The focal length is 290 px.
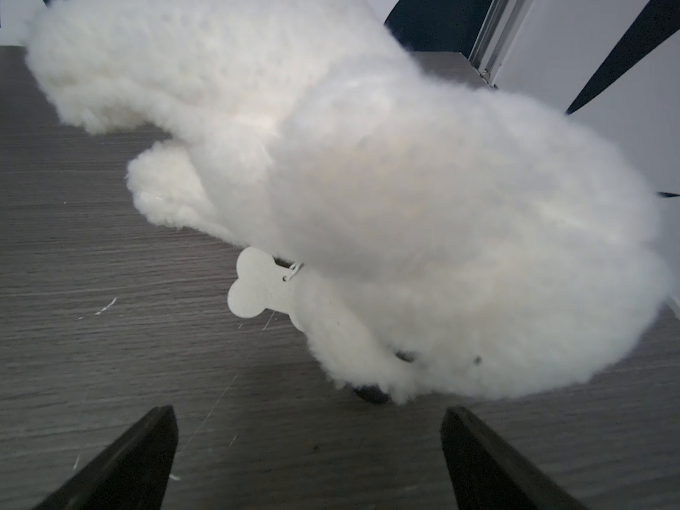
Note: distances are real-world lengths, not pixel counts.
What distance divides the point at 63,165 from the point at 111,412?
0.607 ft

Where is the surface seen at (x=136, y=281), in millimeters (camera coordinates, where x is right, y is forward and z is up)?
(-117, 154, -14)

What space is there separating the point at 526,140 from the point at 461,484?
3.69 inches

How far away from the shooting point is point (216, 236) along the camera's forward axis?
169 millimetres

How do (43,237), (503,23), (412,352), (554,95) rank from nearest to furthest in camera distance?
(412,352) < (43,237) < (554,95) < (503,23)

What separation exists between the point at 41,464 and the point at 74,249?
0.354ft

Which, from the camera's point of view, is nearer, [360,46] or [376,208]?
[376,208]

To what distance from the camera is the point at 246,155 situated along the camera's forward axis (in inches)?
3.75

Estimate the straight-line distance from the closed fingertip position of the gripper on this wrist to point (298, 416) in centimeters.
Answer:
3.9

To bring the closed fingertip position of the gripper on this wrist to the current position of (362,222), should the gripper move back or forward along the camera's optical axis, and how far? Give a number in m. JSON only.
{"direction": "back", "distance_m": 0.023}

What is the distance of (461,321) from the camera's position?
0.075 meters

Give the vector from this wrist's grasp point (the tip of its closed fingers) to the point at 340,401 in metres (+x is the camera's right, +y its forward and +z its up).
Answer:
(0.008, 0.040, -0.013)

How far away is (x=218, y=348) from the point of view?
0.459ft

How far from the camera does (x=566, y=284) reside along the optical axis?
7.0 centimetres

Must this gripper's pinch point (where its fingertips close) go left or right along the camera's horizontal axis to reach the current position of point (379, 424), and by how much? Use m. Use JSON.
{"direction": "right", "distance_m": 0.025}

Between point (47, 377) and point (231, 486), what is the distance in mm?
101

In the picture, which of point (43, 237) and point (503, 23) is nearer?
point (43, 237)

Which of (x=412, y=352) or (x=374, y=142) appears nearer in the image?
(x=374, y=142)

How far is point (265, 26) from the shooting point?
91 mm

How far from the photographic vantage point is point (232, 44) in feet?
0.293

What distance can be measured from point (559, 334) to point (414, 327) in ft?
0.107

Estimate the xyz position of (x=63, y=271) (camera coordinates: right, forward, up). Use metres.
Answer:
(-0.161, 0.152, -0.009)

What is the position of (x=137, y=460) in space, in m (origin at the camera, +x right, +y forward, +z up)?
(-0.056, 0.074, -0.053)

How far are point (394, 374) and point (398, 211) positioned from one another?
0.064 metres

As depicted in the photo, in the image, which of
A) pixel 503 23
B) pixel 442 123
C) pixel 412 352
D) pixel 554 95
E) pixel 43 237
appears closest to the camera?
pixel 442 123

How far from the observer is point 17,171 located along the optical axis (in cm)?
18.9

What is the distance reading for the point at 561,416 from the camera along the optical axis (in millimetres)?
145
